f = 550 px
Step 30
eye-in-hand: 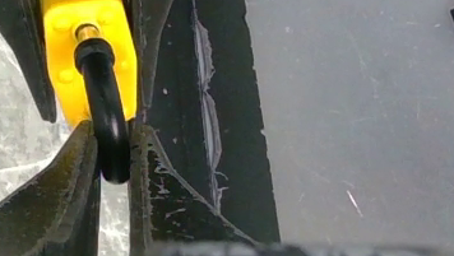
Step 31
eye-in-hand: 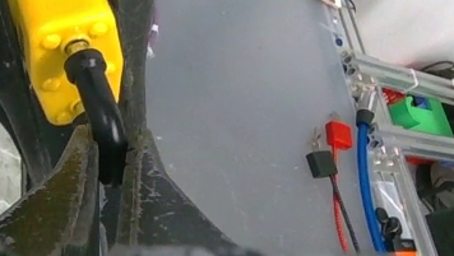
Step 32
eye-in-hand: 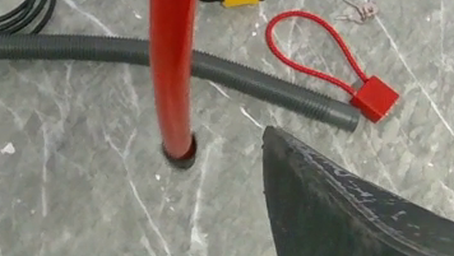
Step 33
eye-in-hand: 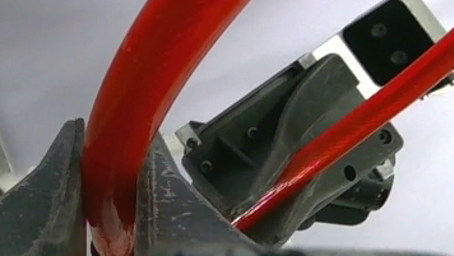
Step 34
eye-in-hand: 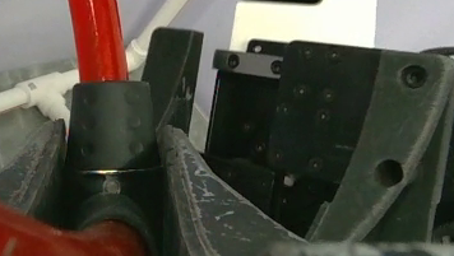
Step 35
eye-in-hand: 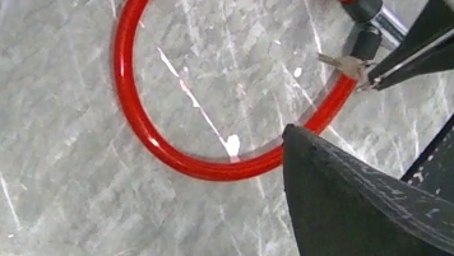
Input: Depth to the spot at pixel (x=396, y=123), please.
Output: Around 491 millimeters.
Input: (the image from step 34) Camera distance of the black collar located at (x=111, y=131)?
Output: It's roughly 123 millimeters from the lens.
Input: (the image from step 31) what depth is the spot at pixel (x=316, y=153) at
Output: Approximately 736 millimeters.
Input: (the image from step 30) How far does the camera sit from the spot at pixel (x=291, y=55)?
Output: It's roughly 515 millimeters from the lens.
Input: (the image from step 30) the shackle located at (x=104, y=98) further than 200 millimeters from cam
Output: no
